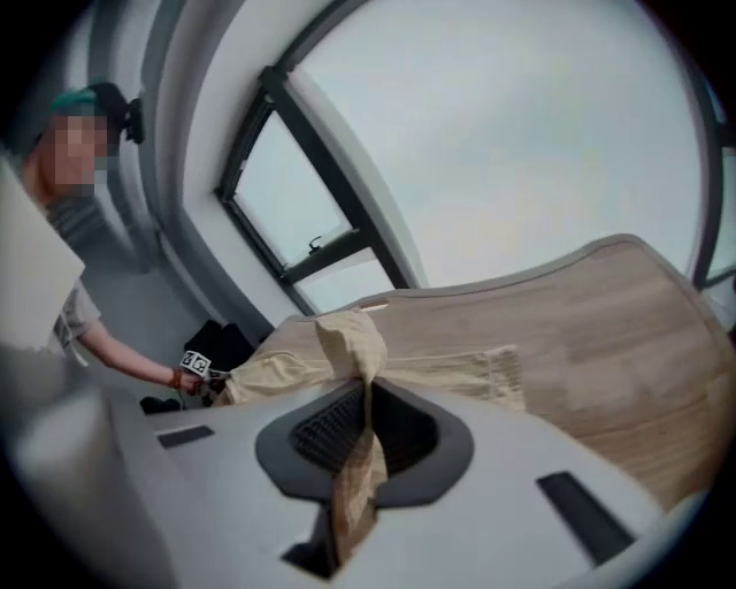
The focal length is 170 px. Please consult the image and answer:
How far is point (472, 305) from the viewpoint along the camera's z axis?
11.51 inches

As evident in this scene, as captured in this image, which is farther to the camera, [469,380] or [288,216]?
[288,216]

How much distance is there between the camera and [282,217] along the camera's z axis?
976 millimetres

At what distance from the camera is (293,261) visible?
1203 millimetres

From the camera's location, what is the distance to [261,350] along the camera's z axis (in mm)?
761

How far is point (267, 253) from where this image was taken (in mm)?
1159

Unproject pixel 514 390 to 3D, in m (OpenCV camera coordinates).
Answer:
(0.164, 0.112, 0.144)

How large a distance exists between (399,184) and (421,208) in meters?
0.13

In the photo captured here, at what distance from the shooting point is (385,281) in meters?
0.92

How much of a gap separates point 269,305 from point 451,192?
4.278ft

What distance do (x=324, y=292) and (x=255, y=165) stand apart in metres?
0.94

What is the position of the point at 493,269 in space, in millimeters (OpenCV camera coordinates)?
(535, -93, 644)

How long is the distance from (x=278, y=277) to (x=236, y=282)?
0.32 meters

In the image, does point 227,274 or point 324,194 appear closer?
point 324,194

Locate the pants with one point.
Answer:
(344, 344)

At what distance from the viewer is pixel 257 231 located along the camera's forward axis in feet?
3.62

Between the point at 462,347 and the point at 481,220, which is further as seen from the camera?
the point at 481,220

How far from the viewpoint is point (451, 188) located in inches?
20.98
